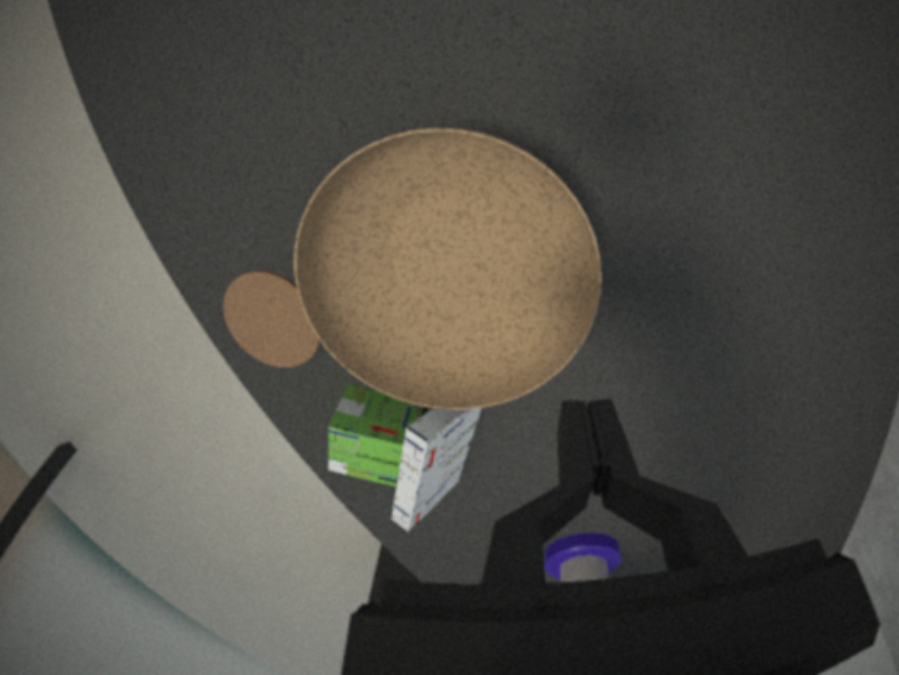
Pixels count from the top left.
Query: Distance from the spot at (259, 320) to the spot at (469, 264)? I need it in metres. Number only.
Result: 0.175
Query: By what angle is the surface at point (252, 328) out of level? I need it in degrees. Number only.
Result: 0
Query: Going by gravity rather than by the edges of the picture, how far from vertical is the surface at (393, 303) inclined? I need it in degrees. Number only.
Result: 63
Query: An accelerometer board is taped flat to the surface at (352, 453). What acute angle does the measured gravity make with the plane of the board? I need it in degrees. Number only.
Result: 90
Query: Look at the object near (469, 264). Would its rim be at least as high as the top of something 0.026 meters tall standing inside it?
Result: Yes.
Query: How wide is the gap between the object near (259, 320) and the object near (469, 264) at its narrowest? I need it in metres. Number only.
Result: 0.042
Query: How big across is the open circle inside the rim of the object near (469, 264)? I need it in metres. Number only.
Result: 0.173
